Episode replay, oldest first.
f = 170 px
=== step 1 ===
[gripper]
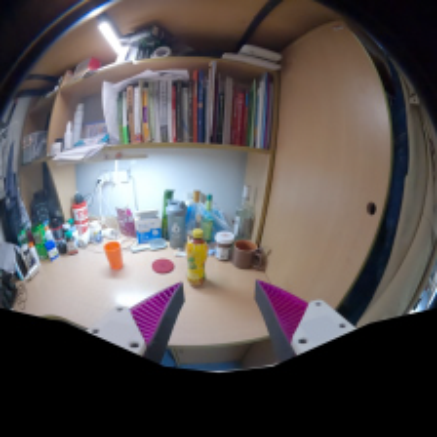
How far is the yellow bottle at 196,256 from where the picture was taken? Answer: 52.0 cm
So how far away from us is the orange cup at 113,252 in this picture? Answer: 54.8 cm
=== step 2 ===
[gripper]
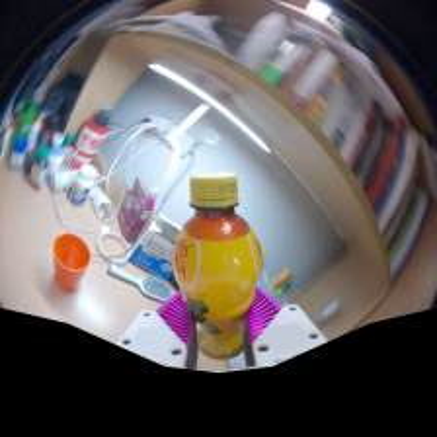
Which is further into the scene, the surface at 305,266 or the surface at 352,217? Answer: the surface at 305,266
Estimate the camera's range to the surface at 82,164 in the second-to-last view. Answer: 76.3 cm
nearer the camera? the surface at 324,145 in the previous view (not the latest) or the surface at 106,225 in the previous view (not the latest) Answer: the surface at 324,145 in the previous view (not the latest)
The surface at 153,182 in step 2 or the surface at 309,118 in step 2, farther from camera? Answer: the surface at 153,182 in step 2
